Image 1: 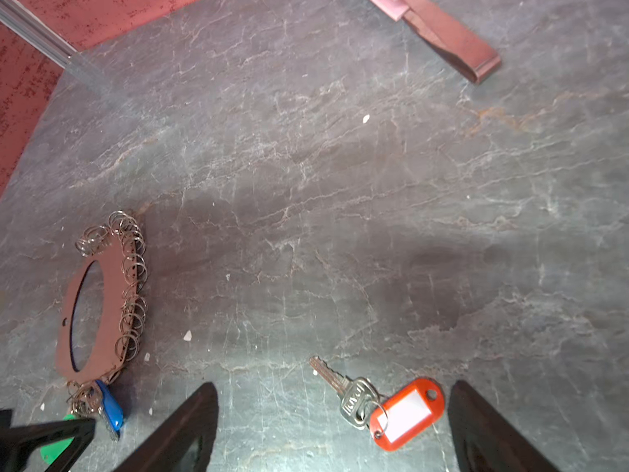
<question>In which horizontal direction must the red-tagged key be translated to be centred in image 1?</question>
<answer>Left.</answer>
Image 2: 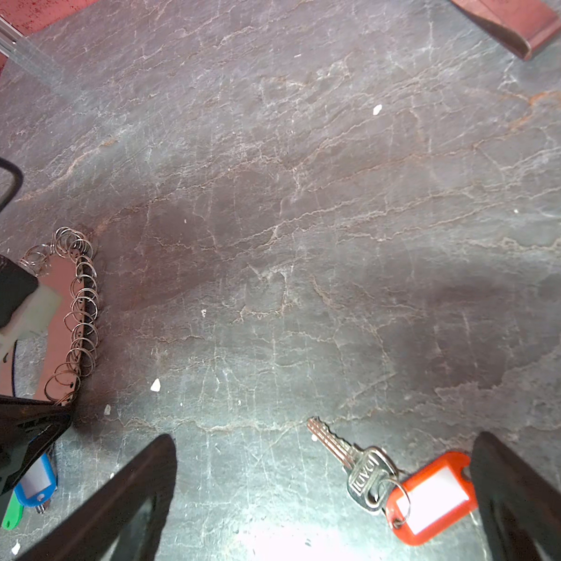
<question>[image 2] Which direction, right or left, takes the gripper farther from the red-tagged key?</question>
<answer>Left.</answer>
